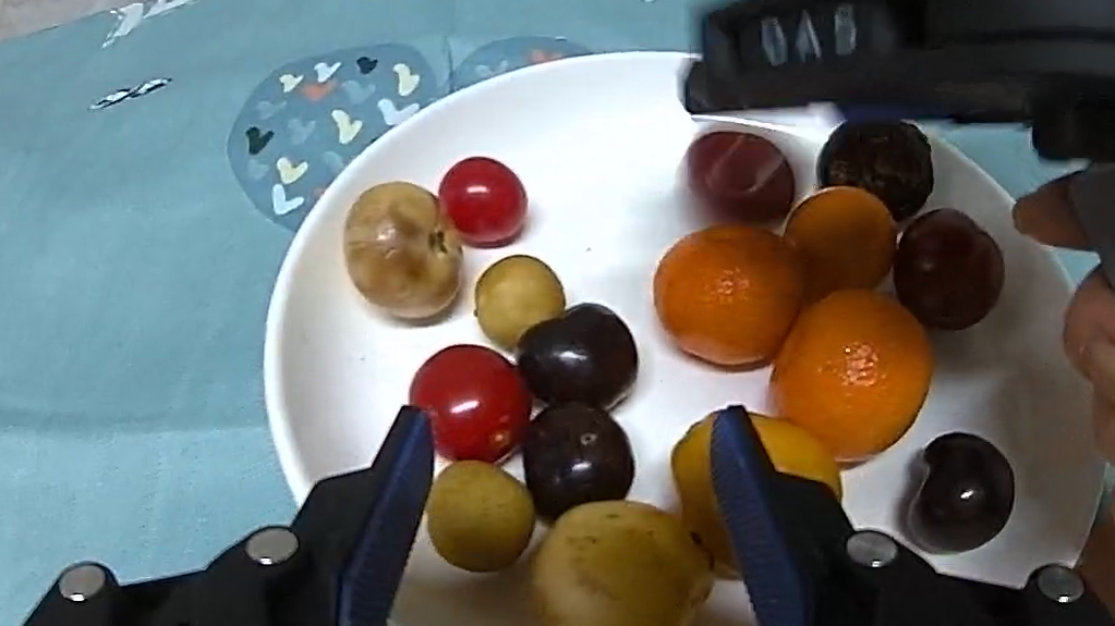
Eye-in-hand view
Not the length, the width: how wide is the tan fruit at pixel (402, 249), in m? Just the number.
0.036
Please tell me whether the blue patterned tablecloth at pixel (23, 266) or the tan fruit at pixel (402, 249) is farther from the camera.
blue patterned tablecloth
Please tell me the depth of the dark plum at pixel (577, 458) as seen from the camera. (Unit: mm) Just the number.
149
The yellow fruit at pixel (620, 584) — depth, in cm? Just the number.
11.4
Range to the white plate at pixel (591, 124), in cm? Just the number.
26.4
